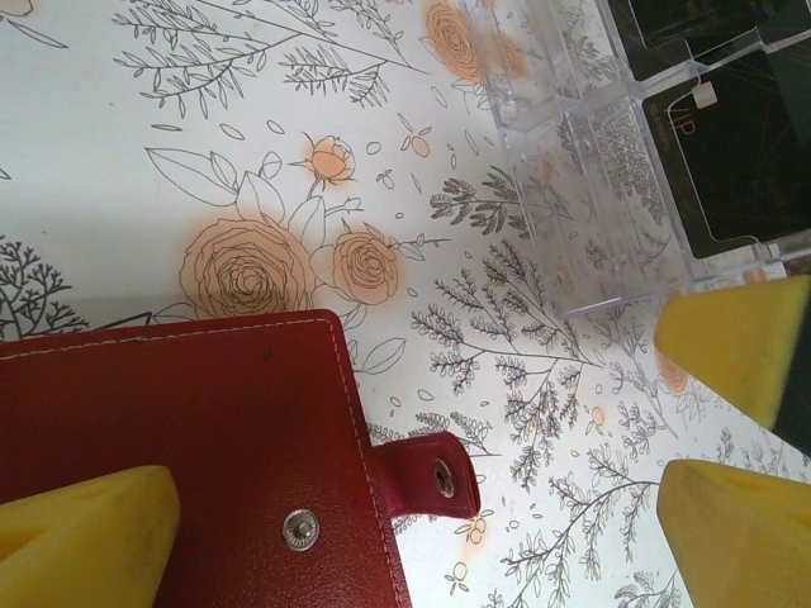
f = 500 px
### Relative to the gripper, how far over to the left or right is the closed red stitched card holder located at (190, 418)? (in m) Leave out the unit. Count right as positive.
-0.048

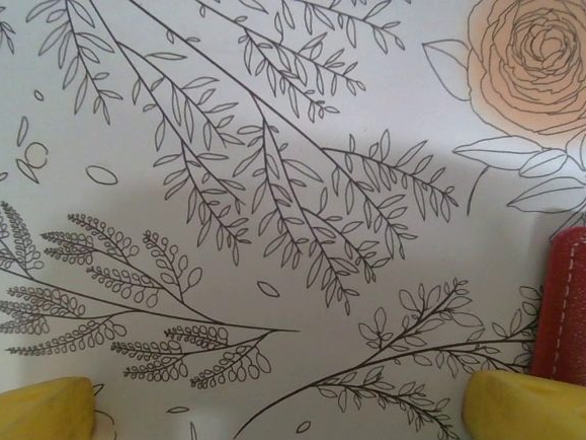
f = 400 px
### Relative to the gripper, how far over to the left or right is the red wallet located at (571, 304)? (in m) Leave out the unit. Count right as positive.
+0.061

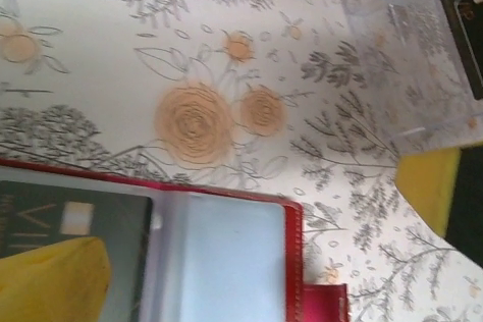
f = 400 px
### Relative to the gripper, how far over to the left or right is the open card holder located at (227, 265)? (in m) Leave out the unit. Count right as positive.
-0.032

